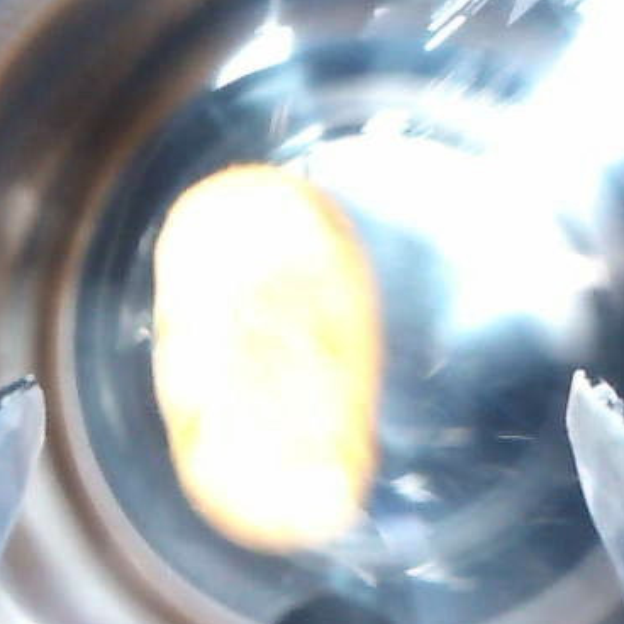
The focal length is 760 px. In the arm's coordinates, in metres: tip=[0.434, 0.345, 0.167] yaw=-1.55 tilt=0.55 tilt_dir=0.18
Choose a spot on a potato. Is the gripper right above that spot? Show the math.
Potato: pixel (267, 356)
Going straight down, the gripper lands at: (345, 421)
Gap right in the picture ≈ -0.018 m
Gap up in the picture ≈ 0.014 m
Picture right, in the arm's axes = (cos(yaw), sin(yaw)) = (cos(-1.55), sin(-1.55)) = (0.021, -1.000)
Picture up, in the arm's axes = (-sin(yaw), cos(yaw)) = (1.000, 0.021)
Move = gap right * picture right + gap up * picture up = -0.018 * (0.021, -1.000) + 0.014 * (1.000, 0.021) = (0.014, 0.018) m
Goal = tip + move = (0.434, 0.345) + (0.014, 0.018) = (0.448, 0.363) m
Length of the move = sqrt(0.014^2 + 0.018^2) = 0.023 m
Lined up (within 0.02 m)? 0.023 >= 0.02, so no
